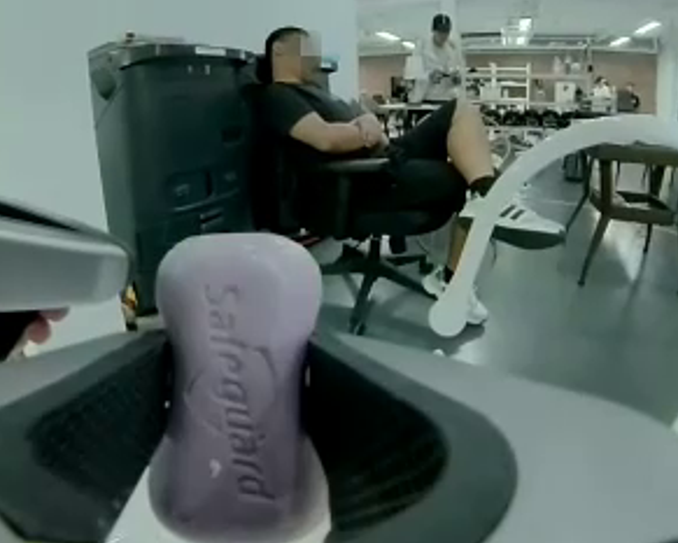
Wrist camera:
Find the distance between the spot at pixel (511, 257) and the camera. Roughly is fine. In camera coordinates, the spot at pixel (511, 257) has a depth of 1.90 m.
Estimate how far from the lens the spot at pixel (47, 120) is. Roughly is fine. The depth at the spot at pixel (47, 120) is 0.49 m.
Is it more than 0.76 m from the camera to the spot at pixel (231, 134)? Yes
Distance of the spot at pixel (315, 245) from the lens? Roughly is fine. The spot at pixel (315, 245) has a depth from the camera of 1.96 m.
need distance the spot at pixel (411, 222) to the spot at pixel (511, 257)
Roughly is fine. A straight line from the spot at pixel (411, 222) to the spot at pixel (511, 257) would be 1.02 m long.
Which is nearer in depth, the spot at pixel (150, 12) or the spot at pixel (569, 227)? In the comparison between the spot at pixel (150, 12) and the spot at pixel (569, 227), the closer to the camera is the spot at pixel (150, 12).
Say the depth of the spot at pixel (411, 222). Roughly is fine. The depth at the spot at pixel (411, 222) is 1.16 m.
